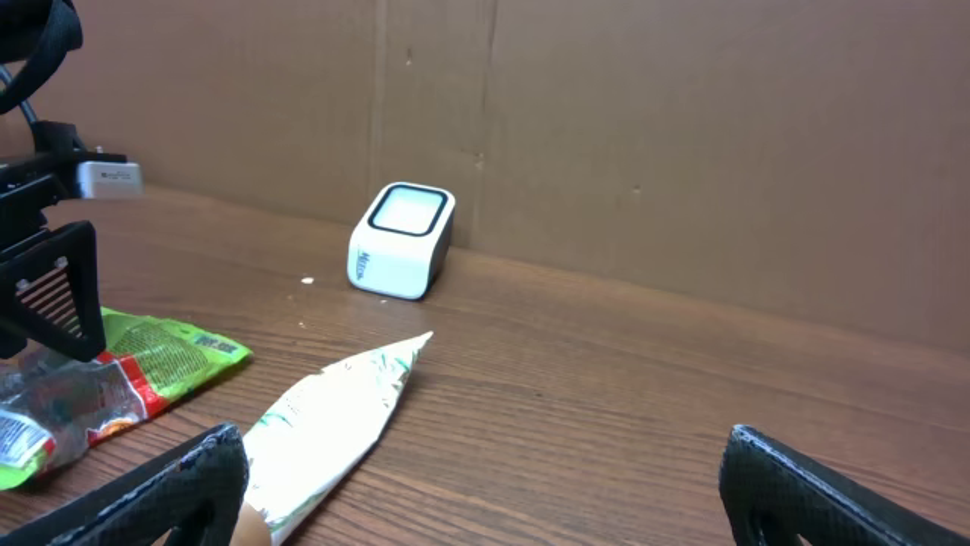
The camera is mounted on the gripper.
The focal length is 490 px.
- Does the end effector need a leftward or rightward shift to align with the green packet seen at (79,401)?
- Left.
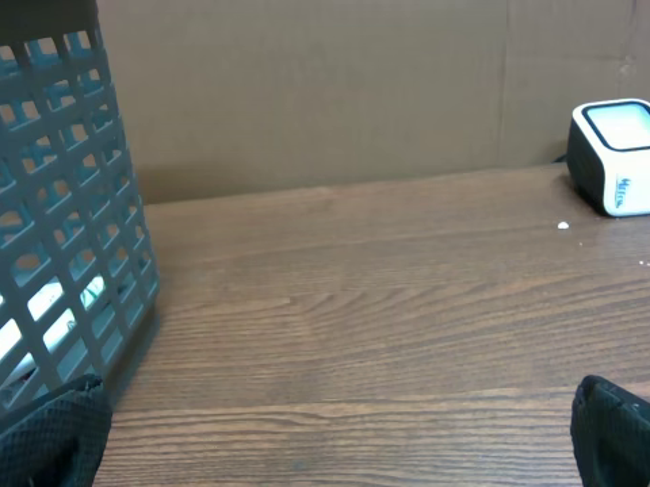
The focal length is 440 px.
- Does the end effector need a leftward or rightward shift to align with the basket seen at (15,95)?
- Left.
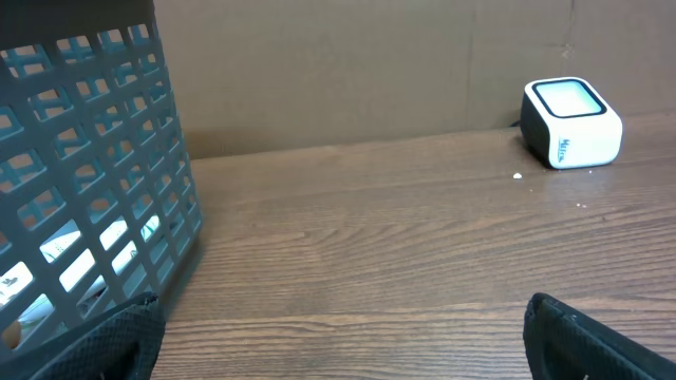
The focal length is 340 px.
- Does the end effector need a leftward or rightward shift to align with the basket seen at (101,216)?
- Left.
